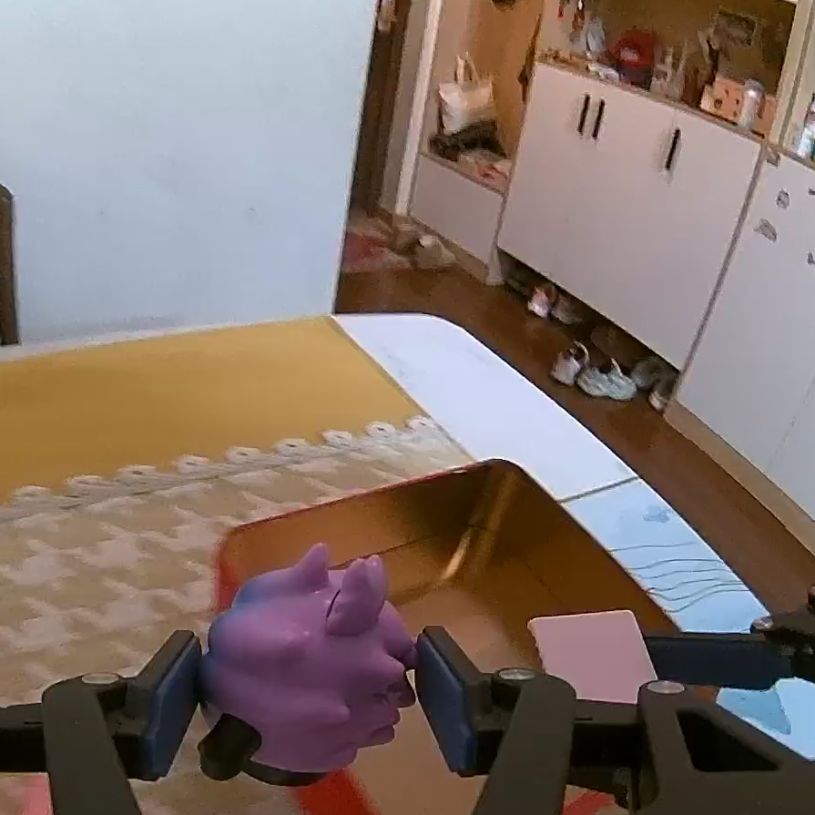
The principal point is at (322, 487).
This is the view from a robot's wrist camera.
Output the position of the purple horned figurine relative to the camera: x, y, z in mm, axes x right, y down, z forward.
0, 34, 126
